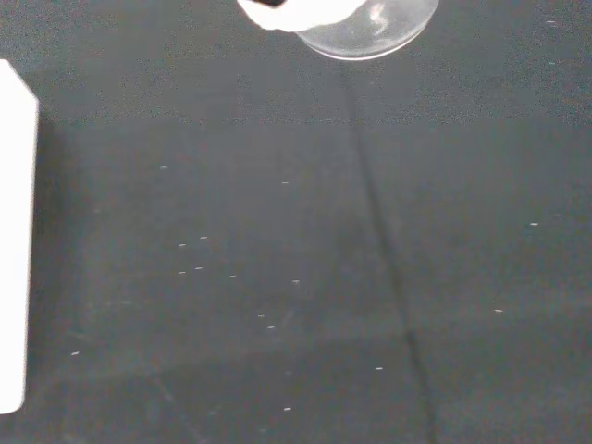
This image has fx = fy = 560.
Q: does the camera sit more than 40 centimetres from pixel 55,30
Options: No | Yes
A: Yes
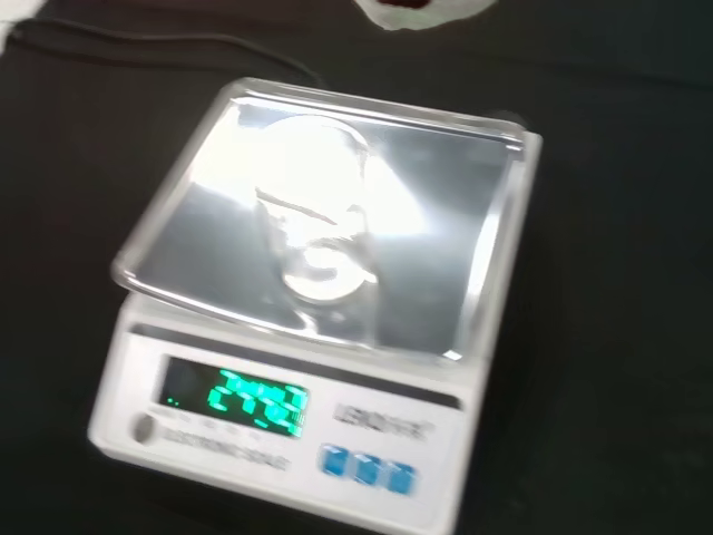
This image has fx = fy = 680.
Q: does the camera sit more than 100 centimetres from pixel 124,241
Options: No | Yes
A: No
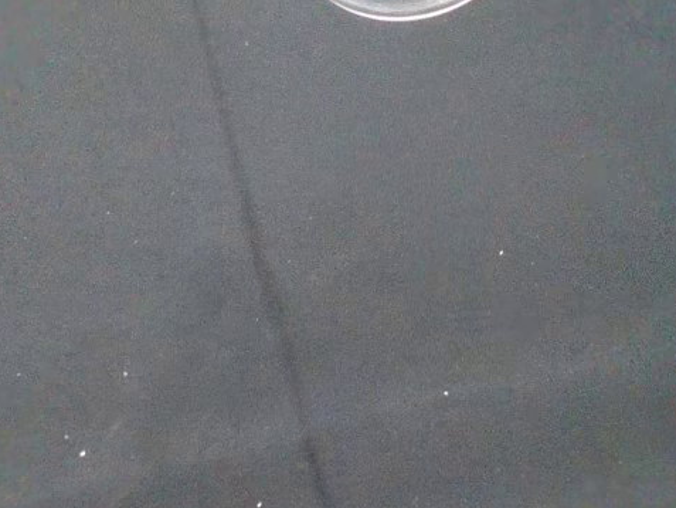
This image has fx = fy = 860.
Q: does the camera sit more than 20 centimetres from pixel 223,409
Options: No | Yes
A: Yes
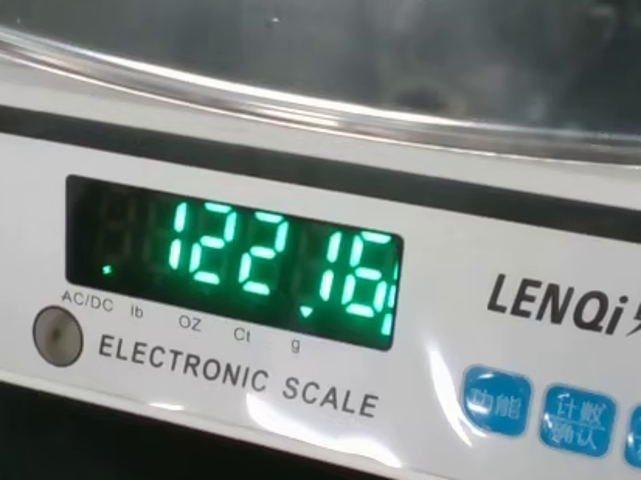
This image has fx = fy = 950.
Q: does the camera sit more than 8 centimetres from pixel 582,272
Options: No | Yes
A: Yes
